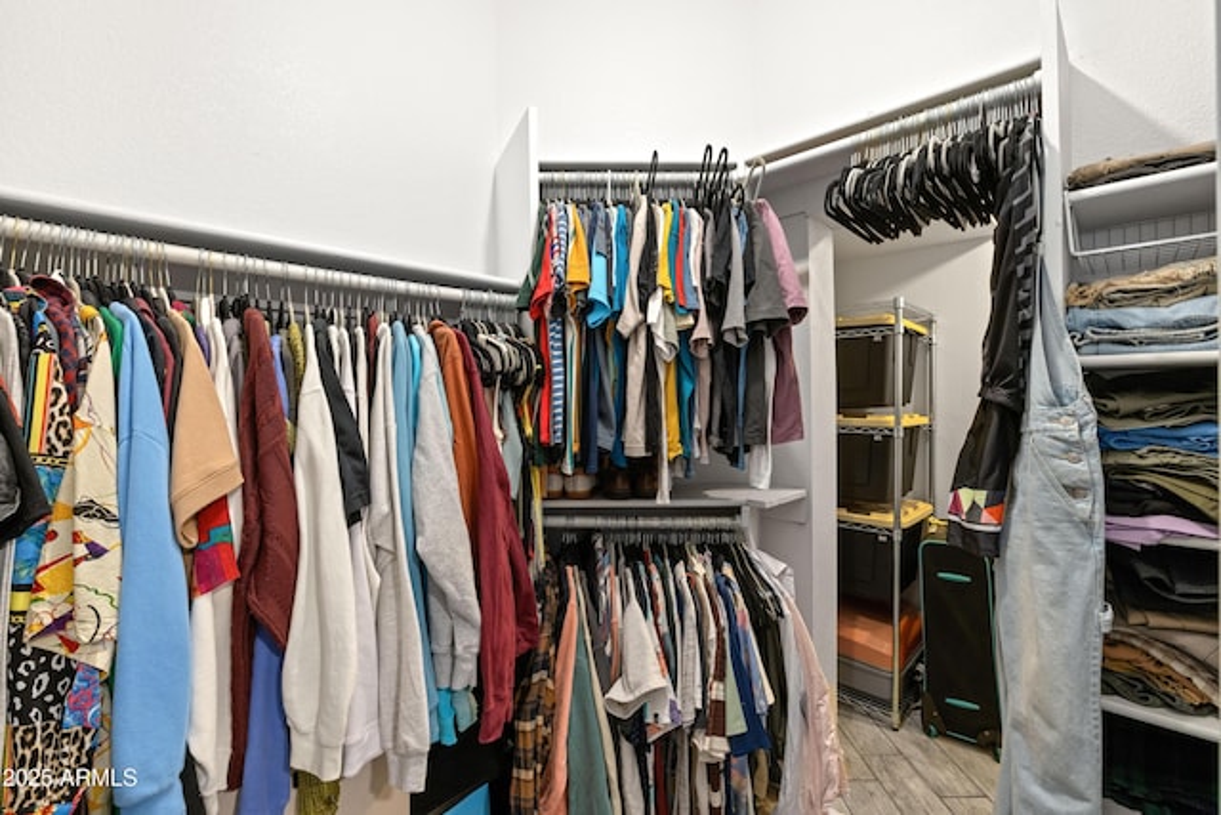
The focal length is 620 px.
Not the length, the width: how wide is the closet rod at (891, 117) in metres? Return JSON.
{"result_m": 0.04}
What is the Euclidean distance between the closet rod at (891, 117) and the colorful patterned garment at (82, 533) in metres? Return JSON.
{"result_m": 2.09}
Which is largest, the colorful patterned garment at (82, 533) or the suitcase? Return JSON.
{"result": "suitcase"}
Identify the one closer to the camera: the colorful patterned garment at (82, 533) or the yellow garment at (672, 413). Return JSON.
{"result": "colorful patterned garment"}
